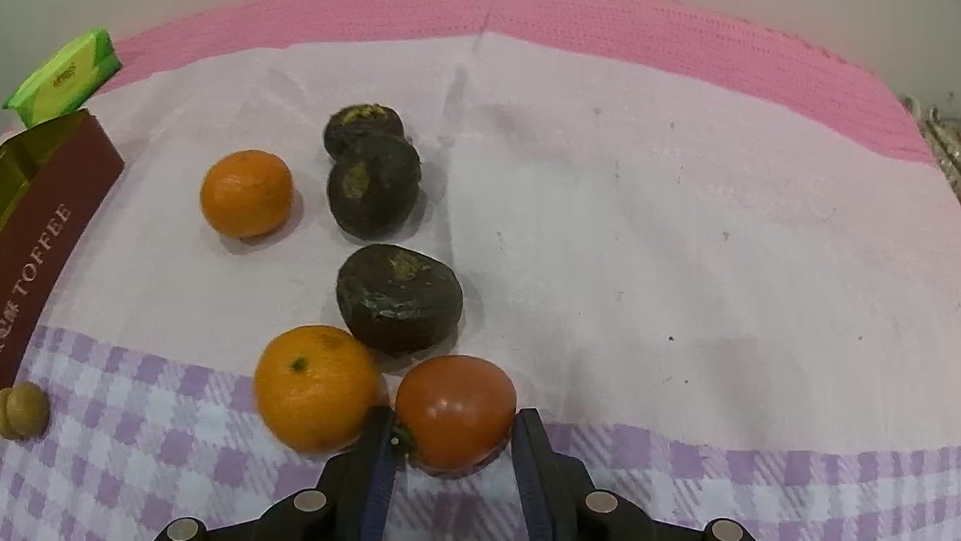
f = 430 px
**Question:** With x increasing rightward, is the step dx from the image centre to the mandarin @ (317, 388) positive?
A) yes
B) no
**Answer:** B

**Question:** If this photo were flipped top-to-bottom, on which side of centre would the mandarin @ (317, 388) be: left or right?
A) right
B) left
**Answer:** B

